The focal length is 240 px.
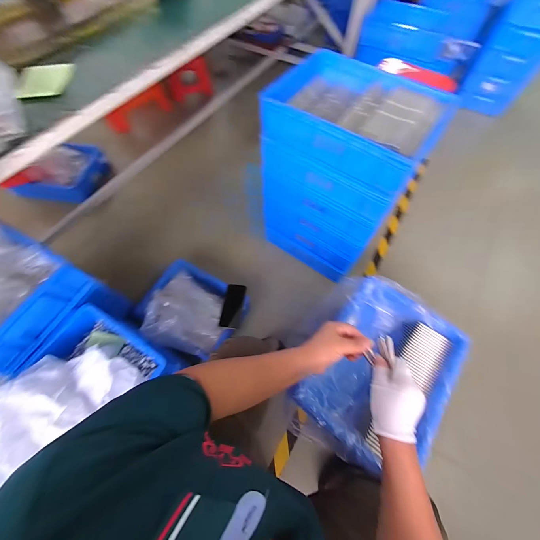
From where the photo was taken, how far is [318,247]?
35.69 inches

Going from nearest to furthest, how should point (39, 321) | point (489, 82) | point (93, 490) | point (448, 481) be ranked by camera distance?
1. point (93, 490)
2. point (39, 321)
3. point (448, 481)
4. point (489, 82)

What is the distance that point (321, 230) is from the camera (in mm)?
834

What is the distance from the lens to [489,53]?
1.202 m

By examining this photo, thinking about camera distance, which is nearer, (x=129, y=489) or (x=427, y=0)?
(x=129, y=489)

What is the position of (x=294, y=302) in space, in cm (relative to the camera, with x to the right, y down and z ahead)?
(9.1, 12.1, 89.1)

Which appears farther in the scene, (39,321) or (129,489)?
(39,321)

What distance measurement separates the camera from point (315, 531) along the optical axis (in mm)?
253

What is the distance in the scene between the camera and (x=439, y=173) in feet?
5.636

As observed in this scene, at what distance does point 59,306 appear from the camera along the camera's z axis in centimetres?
62.6

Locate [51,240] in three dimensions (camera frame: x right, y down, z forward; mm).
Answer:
(-921, -123, 1005)

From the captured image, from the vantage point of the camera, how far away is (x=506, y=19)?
1105 millimetres

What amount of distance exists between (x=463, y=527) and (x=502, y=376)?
0.662 meters

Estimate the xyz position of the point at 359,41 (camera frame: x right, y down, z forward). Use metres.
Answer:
(0.482, -1.226, 1.274)

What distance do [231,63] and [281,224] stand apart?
1436 mm

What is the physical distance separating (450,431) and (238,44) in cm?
256.7

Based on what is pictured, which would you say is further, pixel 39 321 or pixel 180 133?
pixel 180 133

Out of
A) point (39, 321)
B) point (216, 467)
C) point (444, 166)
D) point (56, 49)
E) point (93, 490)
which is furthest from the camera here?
point (444, 166)

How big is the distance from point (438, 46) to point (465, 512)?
7.216 feet

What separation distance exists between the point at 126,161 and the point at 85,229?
51.7 cm

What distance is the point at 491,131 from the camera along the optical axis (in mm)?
1428

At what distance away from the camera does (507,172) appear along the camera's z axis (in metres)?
1.423

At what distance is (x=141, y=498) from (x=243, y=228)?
965 mm
